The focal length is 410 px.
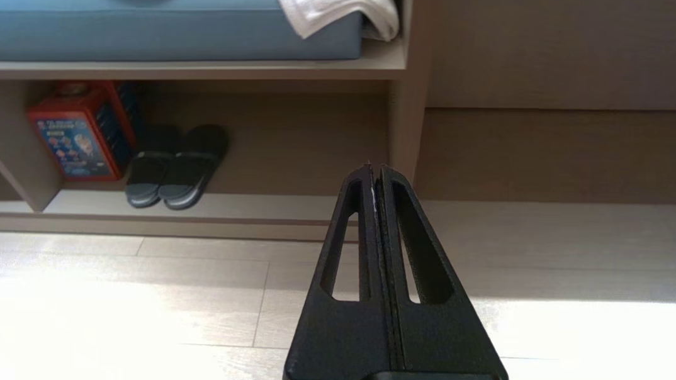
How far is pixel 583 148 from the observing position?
3.560 ft

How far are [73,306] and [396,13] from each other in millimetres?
840

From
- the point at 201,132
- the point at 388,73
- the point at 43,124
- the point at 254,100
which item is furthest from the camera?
the point at 254,100

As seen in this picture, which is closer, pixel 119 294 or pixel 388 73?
pixel 388 73

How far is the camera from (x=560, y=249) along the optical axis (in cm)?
88.3

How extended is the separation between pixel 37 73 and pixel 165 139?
1.202ft

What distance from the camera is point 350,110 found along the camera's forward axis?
1140mm

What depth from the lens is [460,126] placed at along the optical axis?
45.96 inches

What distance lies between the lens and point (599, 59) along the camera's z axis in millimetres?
1087

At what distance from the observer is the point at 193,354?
759 mm

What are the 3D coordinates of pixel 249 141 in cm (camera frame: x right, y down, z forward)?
(-22.9, -12.4, 106.7)

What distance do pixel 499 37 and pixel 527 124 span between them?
10.09 inches

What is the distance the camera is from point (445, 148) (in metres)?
1.11

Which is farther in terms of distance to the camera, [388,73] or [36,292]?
[36,292]

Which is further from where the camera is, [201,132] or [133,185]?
[201,132]

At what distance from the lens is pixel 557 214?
3.113 feet

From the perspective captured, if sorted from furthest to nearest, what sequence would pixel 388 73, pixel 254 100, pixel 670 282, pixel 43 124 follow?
pixel 254 100, pixel 43 124, pixel 670 282, pixel 388 73

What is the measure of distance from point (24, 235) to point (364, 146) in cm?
84.1

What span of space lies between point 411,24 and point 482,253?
52.4 centimetres

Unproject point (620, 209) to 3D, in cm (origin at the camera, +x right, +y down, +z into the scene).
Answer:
(65.6, 4.6, 94.8)

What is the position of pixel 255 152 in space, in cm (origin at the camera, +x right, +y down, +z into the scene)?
(-20.7, -9.4, 104.0)

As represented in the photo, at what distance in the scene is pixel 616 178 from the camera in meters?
1.01

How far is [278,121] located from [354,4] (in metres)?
0.57
